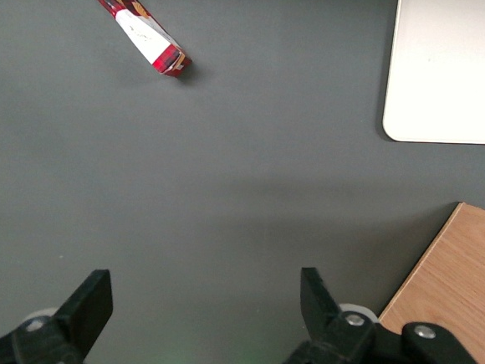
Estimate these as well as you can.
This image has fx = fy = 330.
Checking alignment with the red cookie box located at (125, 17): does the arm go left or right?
Horizontally, the red cookie box located at (125, 17) is offset from the gripper to the left.
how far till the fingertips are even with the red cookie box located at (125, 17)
Measured along the approach axis, the fingertips are short of the red cookie box located at (125, 17) by 29.5 centimetres.
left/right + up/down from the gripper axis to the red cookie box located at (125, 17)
The in-plane displacement from the gripper axis to the red cookie box located at (125, 17) amounts to 11.9 centimetres left and 20.1 centimetres up.
